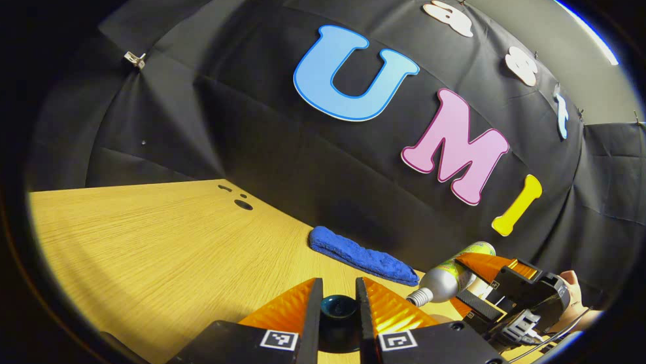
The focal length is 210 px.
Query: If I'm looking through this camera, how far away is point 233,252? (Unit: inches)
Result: 11.5
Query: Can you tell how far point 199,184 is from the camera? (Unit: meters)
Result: 0.514
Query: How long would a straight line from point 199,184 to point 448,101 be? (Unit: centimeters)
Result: 81.1
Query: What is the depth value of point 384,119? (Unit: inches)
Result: 22.7
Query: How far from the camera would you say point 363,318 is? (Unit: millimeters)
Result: 82
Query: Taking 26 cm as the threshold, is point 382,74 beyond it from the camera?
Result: Yes
